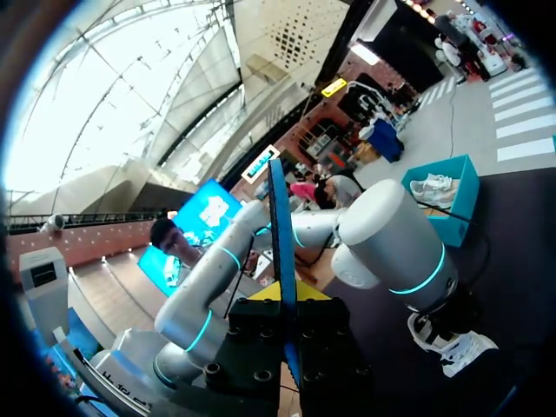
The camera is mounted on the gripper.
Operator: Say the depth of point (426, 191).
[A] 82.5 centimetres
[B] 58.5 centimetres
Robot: B
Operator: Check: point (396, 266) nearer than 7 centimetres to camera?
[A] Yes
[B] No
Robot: B
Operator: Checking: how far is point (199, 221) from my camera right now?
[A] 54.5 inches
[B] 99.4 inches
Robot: A
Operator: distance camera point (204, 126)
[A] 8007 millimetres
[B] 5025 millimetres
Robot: B
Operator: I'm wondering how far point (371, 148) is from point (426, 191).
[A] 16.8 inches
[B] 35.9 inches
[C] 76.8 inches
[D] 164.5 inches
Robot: D
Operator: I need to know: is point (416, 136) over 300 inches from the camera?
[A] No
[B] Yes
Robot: A
